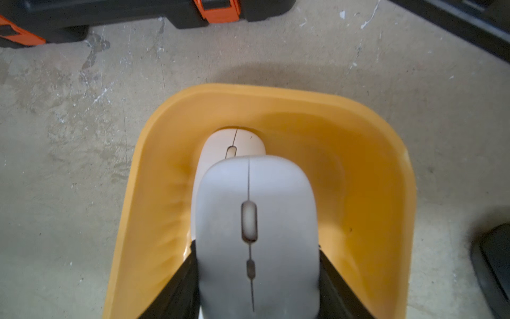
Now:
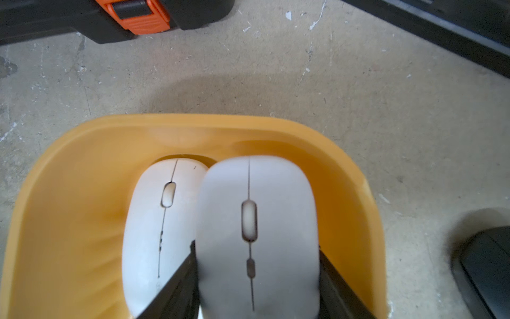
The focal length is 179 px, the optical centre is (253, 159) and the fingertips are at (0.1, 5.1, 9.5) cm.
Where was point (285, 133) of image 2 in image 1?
[336, 106]
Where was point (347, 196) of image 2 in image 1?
[388, 164]
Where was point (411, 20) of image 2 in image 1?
[461, 25]
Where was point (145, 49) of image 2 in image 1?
[213, 36]
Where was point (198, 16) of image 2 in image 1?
[263, 11]
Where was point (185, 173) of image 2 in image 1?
[244, 141]
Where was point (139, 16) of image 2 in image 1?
[219, 8]
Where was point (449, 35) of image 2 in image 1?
[498, 42]
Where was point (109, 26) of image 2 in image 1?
[192, 15]
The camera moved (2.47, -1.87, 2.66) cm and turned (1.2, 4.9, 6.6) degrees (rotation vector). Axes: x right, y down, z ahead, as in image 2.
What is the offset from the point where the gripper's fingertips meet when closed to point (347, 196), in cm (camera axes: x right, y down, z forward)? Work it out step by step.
In image 1: (388, 164)
Lens distortion: small
With the camera's turn undone = (388, 164) rotated by (-1.2, -4.9, -6.6) degrees = (365, 154)
Shift in y = 154 − 196 = -42 px
Pixels from centre = 154 − 159 = -5 px
Depth = (focal length × move down − pixels from centre × move ahead) ÷ shift = (179 × (-1.87) − (-5) × 2.66) ÷ (-42) = (-334.73 − (-13.3)) ÷ (-42) = -321.43 ÷ (-42) = 7.7 cm
Right of the camera = (x − centre x) × depth ÷ focal length = (347 − 253) × 7.7 ÷ 179 = 4.0 cm
Down from the camera = (y − centre y) × depth ÷ focal length = (196 − 159) × 7.7 ÷ 179 = 1.6 cm
From the fingertips = (right, down, depth) − fingertips = (4.0, 1.6, 7.7) − (0.1, 5.1, 9.5) = (3.9, -3.5, -1.8) cm
Between the fingers? no
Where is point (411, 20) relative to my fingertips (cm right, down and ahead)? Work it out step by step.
In image 1: (461, 25)
Lens distortion: small
With the camera's turn undone = (461, 25) rotated by (-1.2, -4.9, -6.6) degrees = (411, 22)
Shift in y = 22 − 20 = 2 px, too small to triangulate
Estimated depth ≈ 13.5 cm
Right of the camera ≈ 12.0 cm
Down from the camera ≈ -9.8 cm
From the fingertips = (right, down, depth) − fingertips = (12.0, -9.8, 13.5) − (0.1, 5.1, 9.5) = (11.9, -14.9, 4.0) cm
Between the fingers? no
